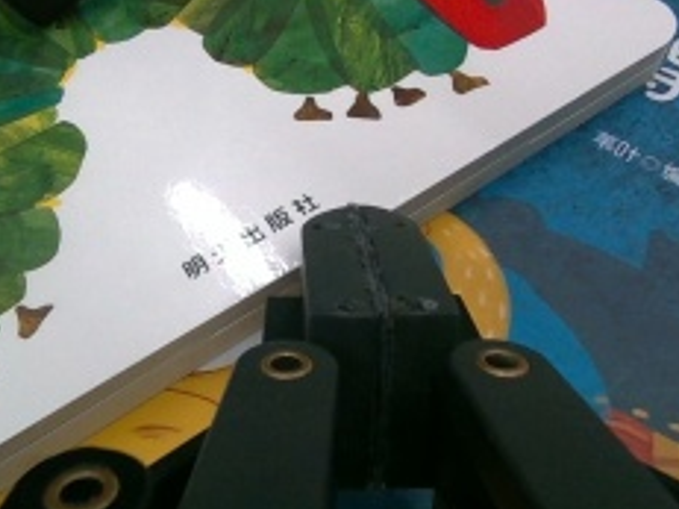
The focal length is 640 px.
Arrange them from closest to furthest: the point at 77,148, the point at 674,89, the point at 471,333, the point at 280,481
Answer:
1. the point at 280,481
2. the point at 471,333
3. the point at 77,148
4. the point at 674,89

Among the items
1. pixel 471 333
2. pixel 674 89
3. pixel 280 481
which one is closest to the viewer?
pixel 280 481

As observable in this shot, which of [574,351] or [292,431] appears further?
[574,351]

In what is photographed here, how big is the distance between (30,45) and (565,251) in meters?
0.111

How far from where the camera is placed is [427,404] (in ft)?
0.246

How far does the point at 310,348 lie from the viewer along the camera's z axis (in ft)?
0.232

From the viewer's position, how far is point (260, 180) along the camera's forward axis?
0.098m

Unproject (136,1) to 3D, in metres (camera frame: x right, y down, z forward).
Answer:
(-0.043, -0.054, 0.130)

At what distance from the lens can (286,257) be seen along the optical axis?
3.63 inches

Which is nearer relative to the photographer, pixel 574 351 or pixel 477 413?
pixel 477 413

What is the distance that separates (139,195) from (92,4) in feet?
0.193

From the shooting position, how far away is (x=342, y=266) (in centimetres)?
8.1

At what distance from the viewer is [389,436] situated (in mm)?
76

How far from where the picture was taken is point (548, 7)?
121 mm

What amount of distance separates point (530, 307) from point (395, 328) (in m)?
0.049

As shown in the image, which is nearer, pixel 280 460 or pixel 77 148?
pixel 280 460

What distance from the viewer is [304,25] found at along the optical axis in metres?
0.122

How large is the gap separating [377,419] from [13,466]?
50mm

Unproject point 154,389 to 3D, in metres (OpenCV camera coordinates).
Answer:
(-0.027, 0.019, 0.091)

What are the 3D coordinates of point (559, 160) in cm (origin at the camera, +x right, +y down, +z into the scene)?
(4.2, -1.8, 12.4)

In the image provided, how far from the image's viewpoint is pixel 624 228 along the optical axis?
0.119m

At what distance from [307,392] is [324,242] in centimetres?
2.7

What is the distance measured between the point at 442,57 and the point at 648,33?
37mm
